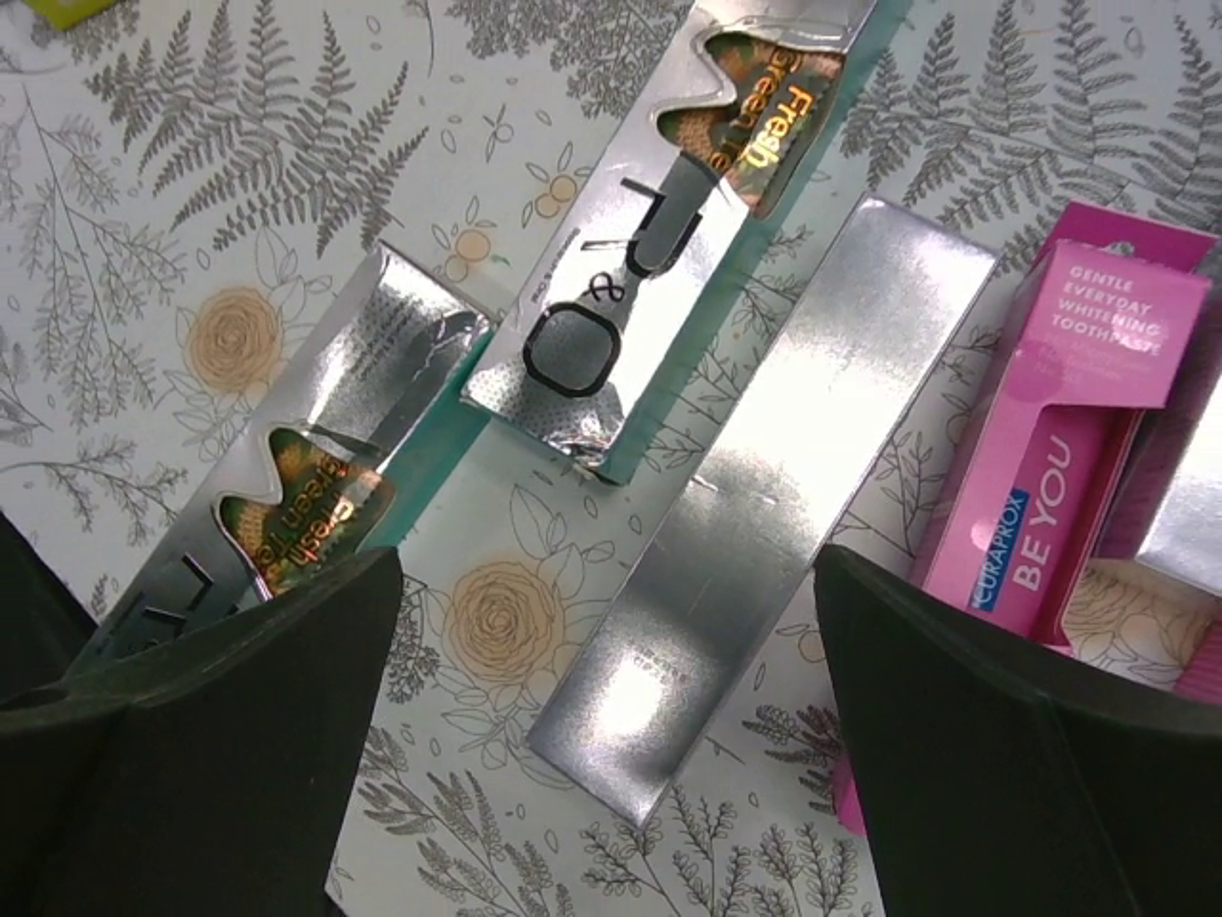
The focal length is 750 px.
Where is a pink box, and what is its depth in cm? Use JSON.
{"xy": [1100, 319], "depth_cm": 18.3}
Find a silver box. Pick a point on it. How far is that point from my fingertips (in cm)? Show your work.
Where the fingertips would meet: at (604, 563), depth ≈ 14.9 cm
Silver box: at (867, 333), depth ≈ 18.5 cm
Forward = object depth - fingertip depth = 18.5 - 14.9 = 3.6 cm
Right of the fingertips ≈ 6.5 cm
Down from the fingertips ≈ -5.2 cm
Total distance = sqrt(forward^2 + right^2 + down^2) = sqrt(3.6^2 + 6.5^2 + (-5.2)^2) = 9.1 cm
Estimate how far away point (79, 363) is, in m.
0.29
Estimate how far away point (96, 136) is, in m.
0.30
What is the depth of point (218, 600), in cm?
21.8
